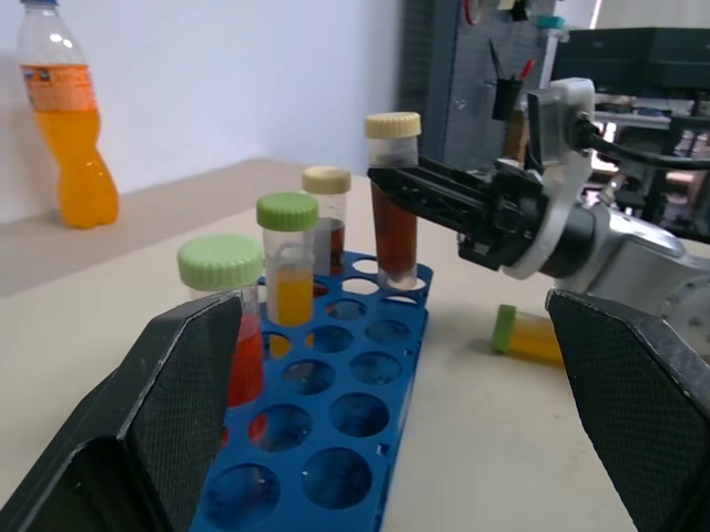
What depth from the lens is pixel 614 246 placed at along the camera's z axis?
0.855 feet

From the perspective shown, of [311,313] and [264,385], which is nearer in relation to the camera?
[264,385]

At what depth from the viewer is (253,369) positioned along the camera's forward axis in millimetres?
202

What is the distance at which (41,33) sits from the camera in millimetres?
425

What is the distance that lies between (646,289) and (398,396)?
0.547 ft

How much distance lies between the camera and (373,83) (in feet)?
3.611

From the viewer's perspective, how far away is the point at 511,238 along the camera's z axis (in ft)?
0.856

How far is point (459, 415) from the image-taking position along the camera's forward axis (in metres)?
0.262

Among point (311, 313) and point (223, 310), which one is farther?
point (311, 313)

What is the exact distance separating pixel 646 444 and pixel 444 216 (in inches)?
8.03

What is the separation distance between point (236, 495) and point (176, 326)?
0.129m

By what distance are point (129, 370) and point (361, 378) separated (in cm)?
17.8

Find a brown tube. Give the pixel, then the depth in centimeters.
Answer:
[396,244], 29.4 centimeters

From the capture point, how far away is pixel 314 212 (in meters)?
0.239

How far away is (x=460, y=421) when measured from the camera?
0.256 m

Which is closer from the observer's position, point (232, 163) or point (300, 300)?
point (300, 300)

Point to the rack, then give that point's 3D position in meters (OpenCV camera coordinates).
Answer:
(333,410), at (-0.010, 0.067, 0.205)

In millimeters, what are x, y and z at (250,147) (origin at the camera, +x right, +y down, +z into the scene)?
(-192, -221, 807)

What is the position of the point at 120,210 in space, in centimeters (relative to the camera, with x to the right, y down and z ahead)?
(-30.0, -7.3, 55.8)
